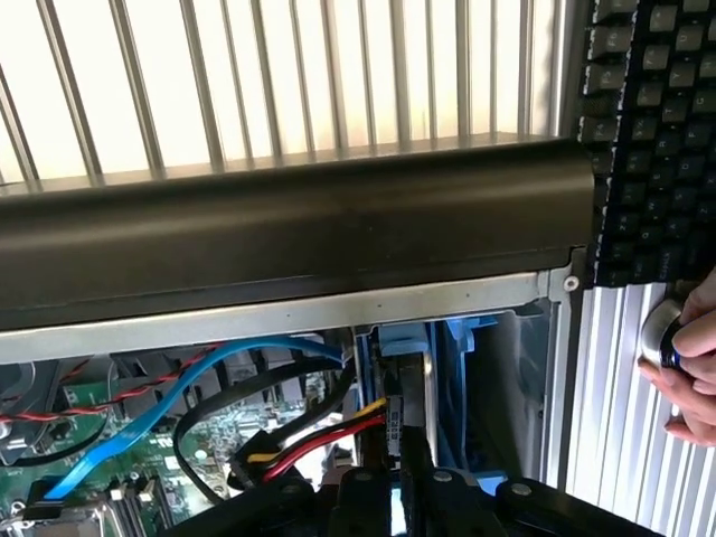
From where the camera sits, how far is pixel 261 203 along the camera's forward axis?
0.127m

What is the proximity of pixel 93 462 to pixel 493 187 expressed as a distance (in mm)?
200

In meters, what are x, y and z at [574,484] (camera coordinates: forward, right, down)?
(0.402, 0.200, 0.195)

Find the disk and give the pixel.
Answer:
(407, 385)

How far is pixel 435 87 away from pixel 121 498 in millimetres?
360

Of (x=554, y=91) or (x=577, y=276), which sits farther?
(x=554, y=91)

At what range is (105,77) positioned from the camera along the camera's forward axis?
10.36 inches

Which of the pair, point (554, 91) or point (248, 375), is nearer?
point (248, 375)

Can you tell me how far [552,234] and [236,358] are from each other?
15.7 cm

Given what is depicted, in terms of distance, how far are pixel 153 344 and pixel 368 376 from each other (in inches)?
3.02

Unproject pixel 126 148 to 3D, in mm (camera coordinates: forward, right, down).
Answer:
(277, -146, -80)

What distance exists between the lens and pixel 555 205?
0.130m

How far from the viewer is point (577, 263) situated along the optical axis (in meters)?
0.138

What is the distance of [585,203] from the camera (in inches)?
5.13

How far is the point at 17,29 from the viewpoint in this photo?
0.252 metres

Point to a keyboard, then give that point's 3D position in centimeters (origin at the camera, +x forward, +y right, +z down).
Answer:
(659, 133), at (26.4, 18.4, -8.5)

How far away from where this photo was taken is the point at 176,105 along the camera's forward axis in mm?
272

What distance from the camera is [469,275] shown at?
13.6 cm

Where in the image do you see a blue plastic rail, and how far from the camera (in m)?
(405, 337), 0.155 m

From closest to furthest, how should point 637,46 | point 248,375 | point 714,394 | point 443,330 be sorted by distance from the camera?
point 443,330
point 248,375
point 637,46
point 714,394
